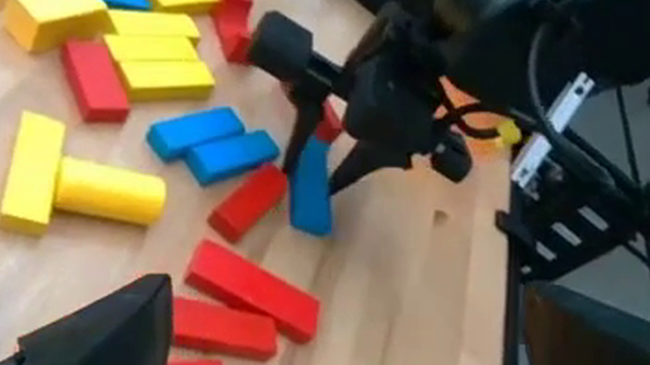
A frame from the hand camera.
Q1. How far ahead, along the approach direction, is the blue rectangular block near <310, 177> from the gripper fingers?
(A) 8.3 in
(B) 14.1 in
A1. B

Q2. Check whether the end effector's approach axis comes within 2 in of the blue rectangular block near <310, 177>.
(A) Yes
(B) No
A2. B

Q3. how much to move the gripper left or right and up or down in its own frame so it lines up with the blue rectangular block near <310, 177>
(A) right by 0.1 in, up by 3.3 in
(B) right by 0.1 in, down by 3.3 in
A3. B

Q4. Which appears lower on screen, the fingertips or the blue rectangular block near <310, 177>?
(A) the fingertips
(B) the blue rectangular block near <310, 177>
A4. A

